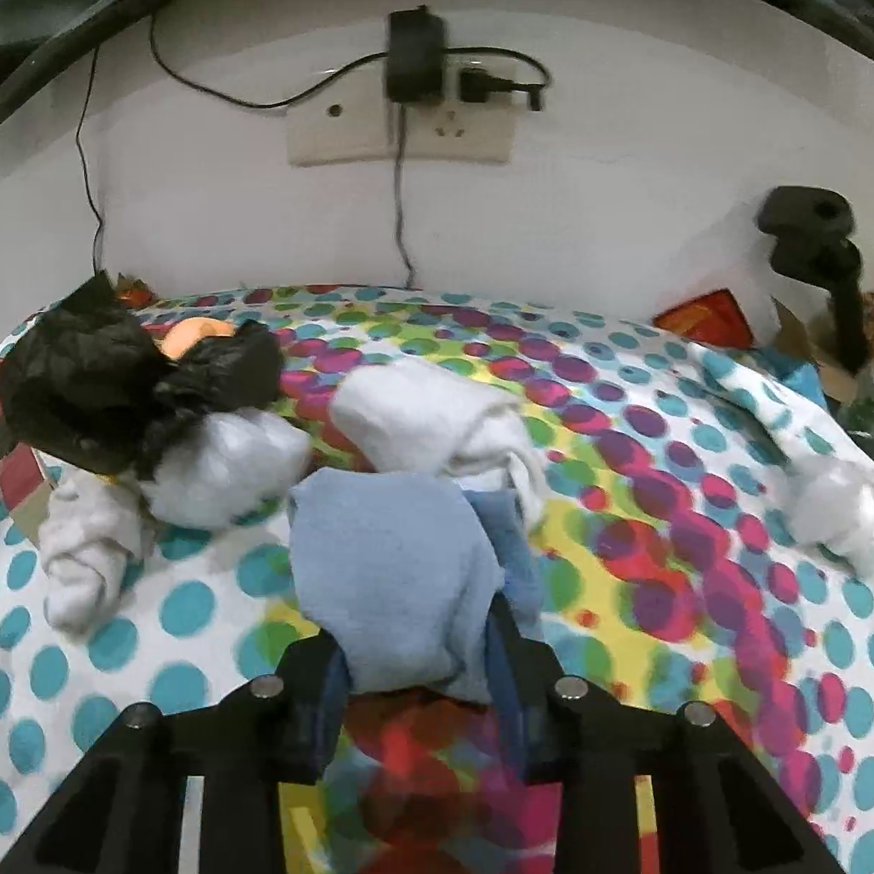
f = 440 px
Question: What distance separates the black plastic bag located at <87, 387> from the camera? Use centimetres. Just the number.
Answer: 10.4

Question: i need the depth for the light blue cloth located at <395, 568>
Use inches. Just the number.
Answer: 4.1

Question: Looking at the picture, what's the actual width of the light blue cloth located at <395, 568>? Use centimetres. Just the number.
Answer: 5.1

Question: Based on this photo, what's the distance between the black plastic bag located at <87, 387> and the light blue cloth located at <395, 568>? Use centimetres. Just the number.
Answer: 10.8

